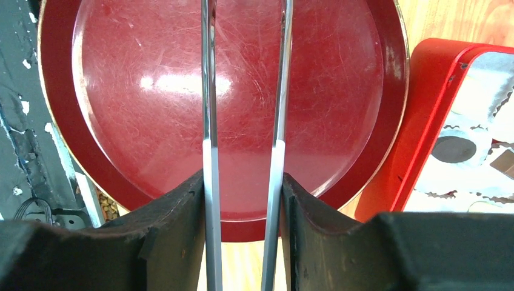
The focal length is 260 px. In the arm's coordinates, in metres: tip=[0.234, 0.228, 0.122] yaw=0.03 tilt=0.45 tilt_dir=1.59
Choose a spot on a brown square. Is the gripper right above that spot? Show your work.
Brown square: at (504, 162)
Spot straight below the gripper: (248, 117)
Offset right in the picture ≈ 0.233 m
Offset up in the picture ≈ -0.038 m
Picture right, in the arm's axes = (cos(yaw), sin(yaw)) = (cos(0.03), sin(0.03)) = (1.000, 0.030)
Picture up, in the arm's axes = (-sin(yaw), cos(yaw)) = (-0.030, 1.000)
Move = offset right * picture right + offset up * picture up = 0.233 * (1.000, 0.030) + (-0.038) * (-0.030, 1.000) = (0.234, -0.031) m
Target = tip + move = (0.234, 0.228) + (0.234, -0.031) = (0.468, 0.197) m
Length of the move = sqrt(0.234^2 + (-0.031)^2) = 0.236 m
Lined up (within 0.02 m)? 0.236 >= 0.02, so no
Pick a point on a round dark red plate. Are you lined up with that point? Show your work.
Round dark red plate: at (97, 157)
Spot straight below the gripper: (248, 117)
Offset right in the picture ≈ -0.153 m
Offset up in the picture ≈ -0.039 m
Picture right, in the arm's axes = (cos(yaw), sin(yaw)) = (cos(0.03), sin(0.03)) = (1.000, 0.030)
Picture up, in the arm's axes = (-sin(yaw), cos(yaw)) = (-0.030, 1.000)
Move = offset right * picture right + offset up * picture up = -0.153 * (1.000, 0.030) + (-0.039) * (-0.030, 1.000) = (-0.152, -0.044) m
Target = tip + move = (0.234, 0.228) + (-0.152, -0.044) = (0.082, 0.184) m
Length of the move = sqrt((-0.152)^2 + (-0.044)^2) = 0.158 m
Lined up (within 0.02 m)? 0.158 >= 0.02, so no
